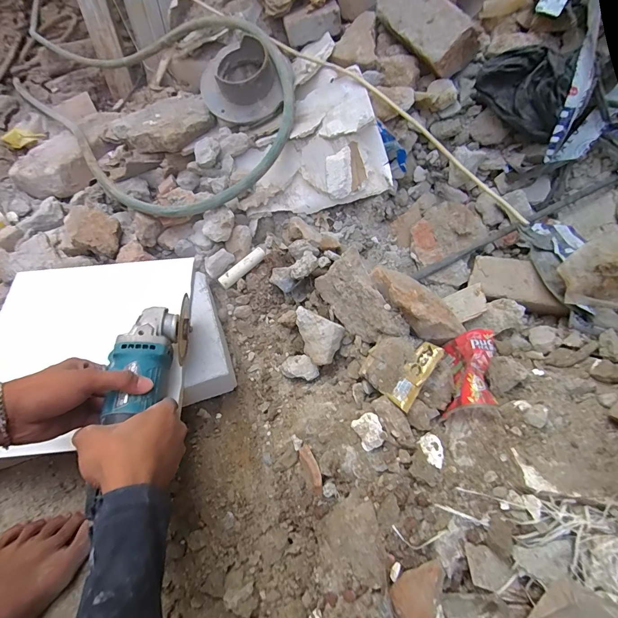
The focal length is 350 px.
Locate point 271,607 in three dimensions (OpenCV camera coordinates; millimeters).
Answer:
(-45, 356, 416)

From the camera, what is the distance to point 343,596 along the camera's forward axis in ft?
1.276

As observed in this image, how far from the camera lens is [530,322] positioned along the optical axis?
510mm

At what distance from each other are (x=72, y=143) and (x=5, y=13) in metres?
1.231

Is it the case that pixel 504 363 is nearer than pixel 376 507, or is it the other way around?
pixel 376 507

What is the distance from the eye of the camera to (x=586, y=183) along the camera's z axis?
56.7 centimetres

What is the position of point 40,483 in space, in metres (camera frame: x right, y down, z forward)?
(-0.383, 0.249, 0.495)

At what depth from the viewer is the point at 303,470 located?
0.457 meters

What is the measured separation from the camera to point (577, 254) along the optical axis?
1.518 ft

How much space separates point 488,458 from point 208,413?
1.293 ft

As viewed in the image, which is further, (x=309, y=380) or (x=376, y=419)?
(x=309, y=380)

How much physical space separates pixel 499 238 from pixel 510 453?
1.140ft

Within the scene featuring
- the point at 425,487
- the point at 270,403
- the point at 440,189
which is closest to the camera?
the point at 425,487

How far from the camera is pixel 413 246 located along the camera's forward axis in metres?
0.590

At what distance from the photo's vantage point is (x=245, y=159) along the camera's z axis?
64.4 cm

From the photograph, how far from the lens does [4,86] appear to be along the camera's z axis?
1147 millimetres

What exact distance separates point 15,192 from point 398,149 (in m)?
0.889

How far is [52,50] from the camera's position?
1070 mm

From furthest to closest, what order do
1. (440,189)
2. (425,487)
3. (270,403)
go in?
(440,189) > (270,403) > (425,487)

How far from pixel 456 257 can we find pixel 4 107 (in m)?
1.317

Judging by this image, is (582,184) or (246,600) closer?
(246,600)

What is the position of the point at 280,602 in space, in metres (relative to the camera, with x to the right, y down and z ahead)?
(-0.034, 0.346, 0.411)

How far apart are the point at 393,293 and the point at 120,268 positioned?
1.506 ft
